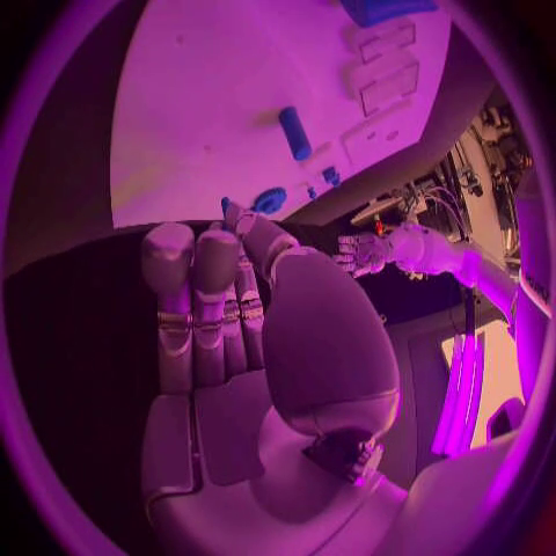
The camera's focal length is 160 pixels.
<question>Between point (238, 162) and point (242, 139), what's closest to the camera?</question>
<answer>Point (242, 139)</answer>
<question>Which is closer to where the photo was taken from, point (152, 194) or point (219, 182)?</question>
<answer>Point (152, 194)</answer>
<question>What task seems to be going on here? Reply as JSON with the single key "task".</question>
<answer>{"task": "a robot hand reaching toward small objects on a table"}</answer>
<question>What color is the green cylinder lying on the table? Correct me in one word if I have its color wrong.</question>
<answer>Blue</answer>
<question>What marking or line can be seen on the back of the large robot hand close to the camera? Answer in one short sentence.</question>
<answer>Dark seams run between the smooth panels on the hand.</answer>
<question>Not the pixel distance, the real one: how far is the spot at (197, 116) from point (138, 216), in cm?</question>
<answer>13.9 centimeters</answer>
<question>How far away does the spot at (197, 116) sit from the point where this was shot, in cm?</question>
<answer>8.4 centimeters</answer>
